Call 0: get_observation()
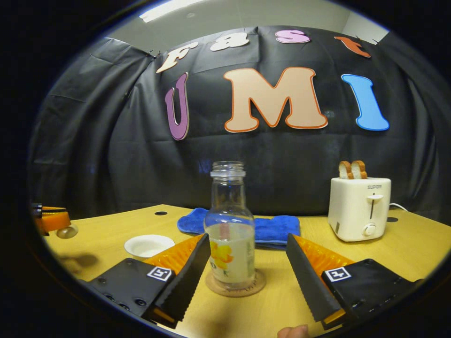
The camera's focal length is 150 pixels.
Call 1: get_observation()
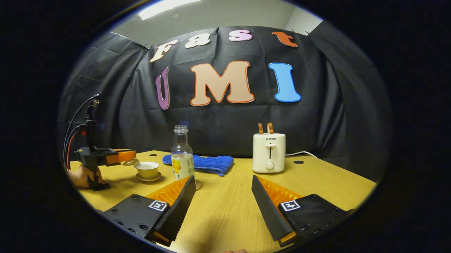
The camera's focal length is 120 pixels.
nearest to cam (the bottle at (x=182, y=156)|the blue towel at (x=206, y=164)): the bottle
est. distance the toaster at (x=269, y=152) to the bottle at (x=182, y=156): 287 mm
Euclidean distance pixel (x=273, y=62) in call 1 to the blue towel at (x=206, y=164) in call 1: 759 mm
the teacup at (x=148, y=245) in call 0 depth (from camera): 205 mm
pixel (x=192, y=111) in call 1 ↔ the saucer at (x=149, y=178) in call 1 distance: 497 mm
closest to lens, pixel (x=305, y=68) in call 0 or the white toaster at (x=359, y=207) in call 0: the white toaster at (x=359, y=207) in call 0
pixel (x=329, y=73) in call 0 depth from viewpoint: 376 mm
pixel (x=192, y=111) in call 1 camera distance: 665 mm
